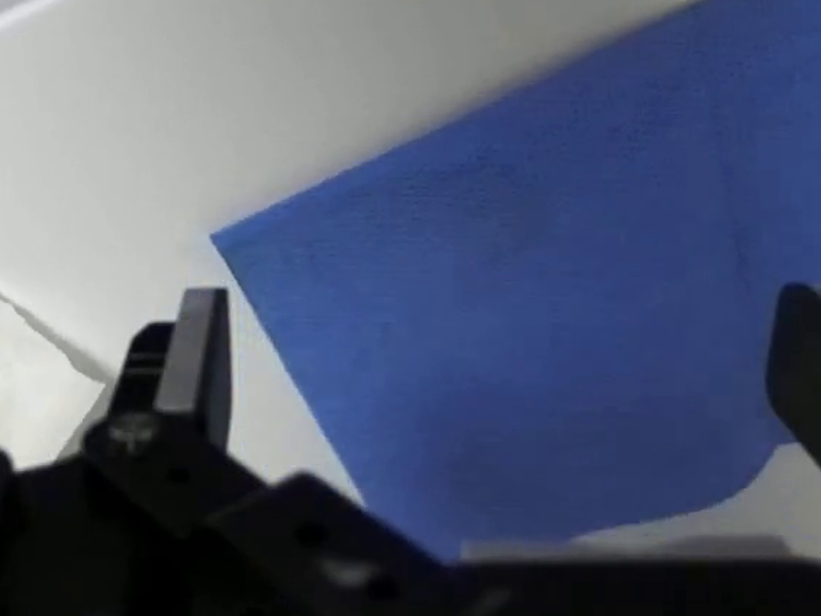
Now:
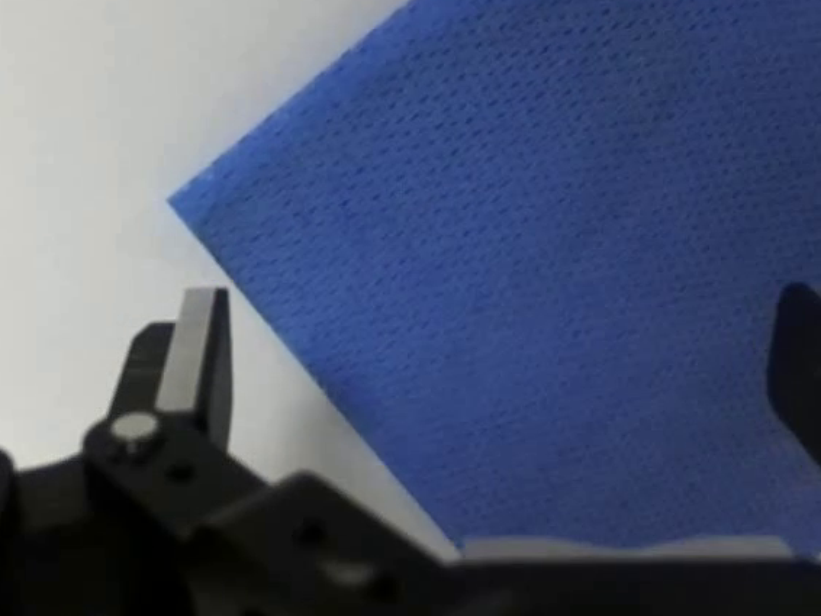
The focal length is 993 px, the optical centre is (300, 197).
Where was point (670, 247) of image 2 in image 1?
[514, 322]
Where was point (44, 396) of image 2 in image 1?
[117, 320]
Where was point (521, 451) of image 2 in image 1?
[391, 417]
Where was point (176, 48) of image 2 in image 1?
[233, 157]
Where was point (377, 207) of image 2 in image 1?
[331, 262]
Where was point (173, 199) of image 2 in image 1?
[213, 235]
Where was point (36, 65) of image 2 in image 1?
[155, 153]
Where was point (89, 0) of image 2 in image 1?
[190, 126]
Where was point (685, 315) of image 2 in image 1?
[517, 364]
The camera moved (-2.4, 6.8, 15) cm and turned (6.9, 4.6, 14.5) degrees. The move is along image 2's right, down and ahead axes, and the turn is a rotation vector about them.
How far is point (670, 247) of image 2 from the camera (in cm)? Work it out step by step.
In image 1: (514, 322)
Lens distortion: small
With the camera's turn undone = (514, 322) rotated by (-6.9, -4.6, -14.5) degrees = (475, 393)
Shift in x = 475 - 670 = -195 px
Pixels from centre = 475 - 300 = 175 px
Depth = (focal length · move right - pixels from centre · move ahead) / shift = (993 · (-2.4) - 175 · 15) / (-195) = (-2383.2 - 2625) / (-195) = -5008.2 / (-195) = 25.7 cm
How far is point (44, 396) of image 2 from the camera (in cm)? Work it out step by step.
In image 1: (117, 320)
Lens distortion: small
With the camera's turn undone = (117, 320) rotated by (-6.9, -4.6, -14.5) degrees = (82, 500)
Shift in y = 500 - 396 = 104 px
Pixels from centre = 500 - 197 = 303 px
Depth = (focal length · move down - pixels from centre · move ahead) / shift = (993 · 6.8 - 303 · 15) / 104 = (6752.4 - 4545) / 104 = 2207.4 / 104 = 21.2 cm
